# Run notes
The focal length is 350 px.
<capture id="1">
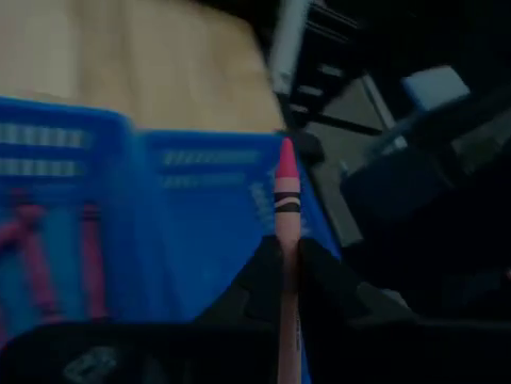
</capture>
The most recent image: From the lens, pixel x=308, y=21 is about 44.7 centimetres away.
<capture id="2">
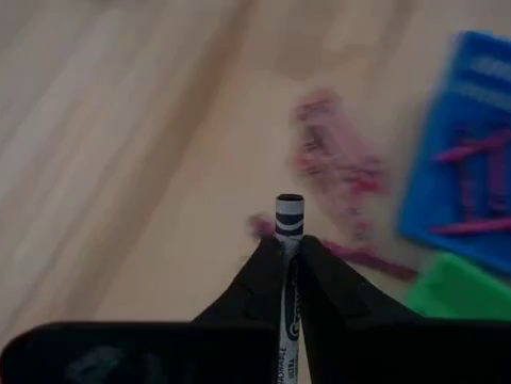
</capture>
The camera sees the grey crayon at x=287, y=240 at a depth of 9.8 centimetres.
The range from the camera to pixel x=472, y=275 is 19.3 centimetres.
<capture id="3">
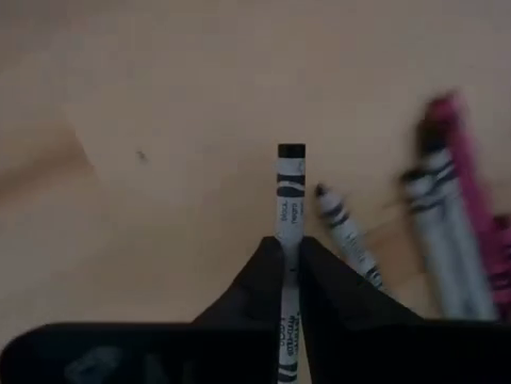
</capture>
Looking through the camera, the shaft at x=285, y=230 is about 10.2 centimetres away.
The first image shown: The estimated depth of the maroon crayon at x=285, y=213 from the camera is 10.2 centimetres.
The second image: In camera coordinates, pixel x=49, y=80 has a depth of 30.3 centimetres.
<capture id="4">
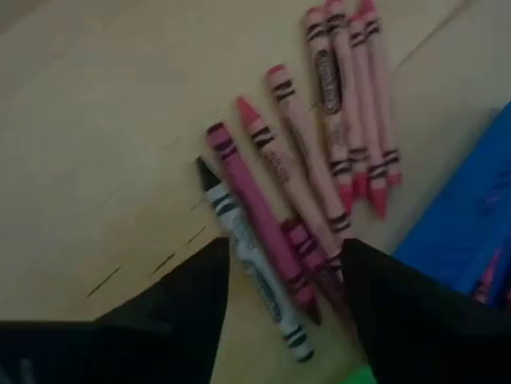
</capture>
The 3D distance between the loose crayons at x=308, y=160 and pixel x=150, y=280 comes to 8.0 centimetres.
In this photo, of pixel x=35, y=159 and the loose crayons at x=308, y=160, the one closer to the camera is pixel x=35, y=159.
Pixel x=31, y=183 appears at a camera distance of 12.3 centimetres.
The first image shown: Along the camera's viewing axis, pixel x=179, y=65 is 31.2 centimetres out.
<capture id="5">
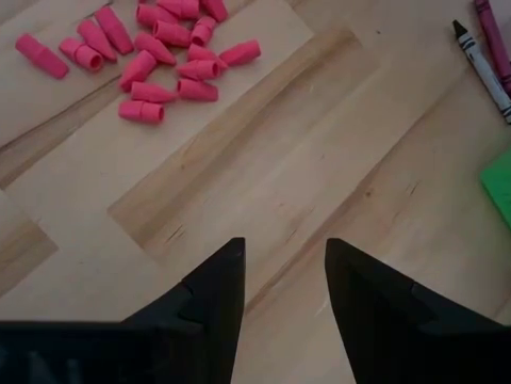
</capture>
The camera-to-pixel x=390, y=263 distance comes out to 22.4 centimetres.
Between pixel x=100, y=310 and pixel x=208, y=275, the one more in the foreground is pixel x=208, y=275.
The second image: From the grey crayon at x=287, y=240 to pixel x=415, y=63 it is 26.3 centimetres.
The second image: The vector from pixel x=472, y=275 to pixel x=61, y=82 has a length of 34.4 centimetres.
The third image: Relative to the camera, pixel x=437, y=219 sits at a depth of 12.3 centimetres.
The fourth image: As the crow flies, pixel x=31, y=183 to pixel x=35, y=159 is 0.9 centimetres.
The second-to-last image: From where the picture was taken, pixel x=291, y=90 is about 14.6 centimetres away.
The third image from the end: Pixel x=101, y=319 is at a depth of 12.4 centimetres.
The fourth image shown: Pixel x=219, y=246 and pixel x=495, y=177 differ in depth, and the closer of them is pixel x=219, y=246.
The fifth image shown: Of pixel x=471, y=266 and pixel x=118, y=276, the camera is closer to pixel x=118, y=276.
